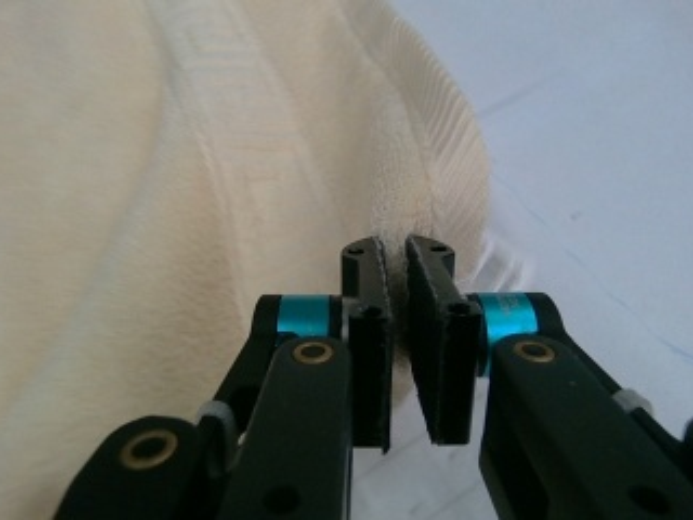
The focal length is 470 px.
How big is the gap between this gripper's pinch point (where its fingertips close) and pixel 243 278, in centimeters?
7.4

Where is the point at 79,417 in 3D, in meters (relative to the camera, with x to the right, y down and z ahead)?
(-0.087, 0.051, 0.152)

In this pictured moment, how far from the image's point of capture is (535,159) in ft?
0.624

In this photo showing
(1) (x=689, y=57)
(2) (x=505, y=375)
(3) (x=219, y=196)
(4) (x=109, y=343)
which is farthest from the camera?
(1) (x=689, y=57)

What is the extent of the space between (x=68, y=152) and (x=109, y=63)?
0.187 ft

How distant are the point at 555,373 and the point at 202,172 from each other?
161 mm

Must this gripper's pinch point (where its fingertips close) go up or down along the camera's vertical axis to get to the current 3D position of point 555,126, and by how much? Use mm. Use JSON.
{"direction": "up", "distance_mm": 62}

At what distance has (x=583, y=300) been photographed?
0.163 metres

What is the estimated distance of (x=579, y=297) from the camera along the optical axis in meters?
0.163

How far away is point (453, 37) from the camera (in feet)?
0.741

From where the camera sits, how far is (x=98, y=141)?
20.9 centimetres

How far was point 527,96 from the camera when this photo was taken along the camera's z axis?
206 millimetres

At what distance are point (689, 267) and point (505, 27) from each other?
138 millimetres

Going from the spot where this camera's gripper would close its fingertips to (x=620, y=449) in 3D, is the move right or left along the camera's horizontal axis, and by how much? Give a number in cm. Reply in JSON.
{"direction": "right", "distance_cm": 2.2}

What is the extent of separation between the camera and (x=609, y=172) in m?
0.186

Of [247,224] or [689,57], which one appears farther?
[689,57]

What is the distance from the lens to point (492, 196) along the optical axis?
7.22 inches

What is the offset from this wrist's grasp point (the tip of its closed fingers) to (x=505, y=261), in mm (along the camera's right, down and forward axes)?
(49, -6, 58)

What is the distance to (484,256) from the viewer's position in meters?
0.172

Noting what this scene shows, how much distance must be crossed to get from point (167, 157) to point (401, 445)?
14.6 cm

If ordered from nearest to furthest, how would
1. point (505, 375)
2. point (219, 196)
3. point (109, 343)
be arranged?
point (505, 375), point (109, 343), point (219, 196)

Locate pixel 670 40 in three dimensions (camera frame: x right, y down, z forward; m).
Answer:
(0.151, -0.102, 0.218)

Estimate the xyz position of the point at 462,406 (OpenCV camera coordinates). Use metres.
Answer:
(0.020, 0.026, 0.082)

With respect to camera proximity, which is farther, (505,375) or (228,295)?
(228,295)

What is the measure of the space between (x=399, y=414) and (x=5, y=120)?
0.224m

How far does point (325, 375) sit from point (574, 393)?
33 millimetres
